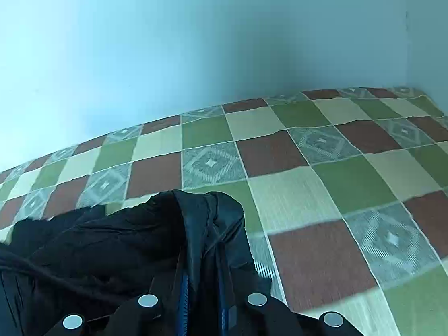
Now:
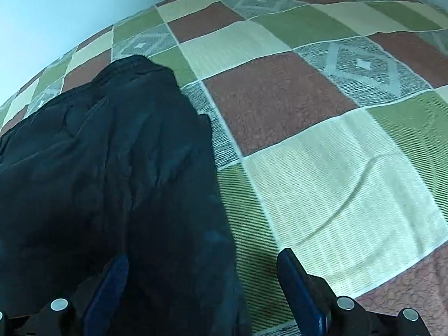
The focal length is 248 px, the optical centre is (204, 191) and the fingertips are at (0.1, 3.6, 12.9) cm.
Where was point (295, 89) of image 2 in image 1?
[336, 263]
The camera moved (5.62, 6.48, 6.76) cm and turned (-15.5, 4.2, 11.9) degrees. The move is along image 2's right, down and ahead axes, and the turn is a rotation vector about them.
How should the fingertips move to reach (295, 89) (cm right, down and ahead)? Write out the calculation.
In image 1: (336, 263)
Lens distortion: too large to triangulate
Depth ≈ 17.6 cm
Right of the camera ≈ 7.2 cm
Down from the camera ≈ -8.1 cm
Offset = (right, down, depth) - fingertips = (7.2, -8.1, 17.6) - (0.1, 3.6, 12.9) = (7.1, -11.7, 4.7) cm
Would closing now pinch that exact spot? no
